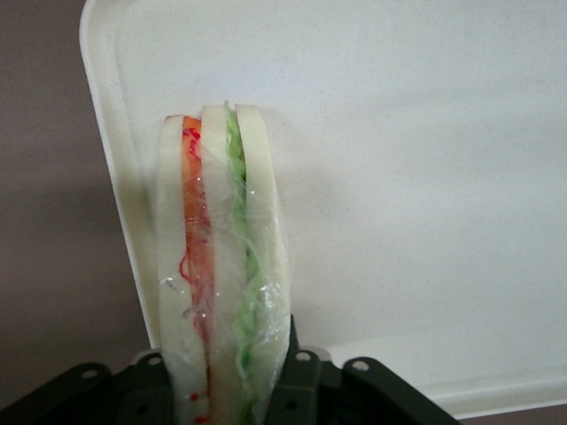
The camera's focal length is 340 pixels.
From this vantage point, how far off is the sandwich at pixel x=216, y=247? 0.123 meters
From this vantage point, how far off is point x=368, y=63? 0.173 meters
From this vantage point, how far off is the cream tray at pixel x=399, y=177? 0.187 meters
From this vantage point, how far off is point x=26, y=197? 0.180 meters
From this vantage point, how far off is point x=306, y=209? 0.188 meters
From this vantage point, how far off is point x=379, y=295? 0.203 meters
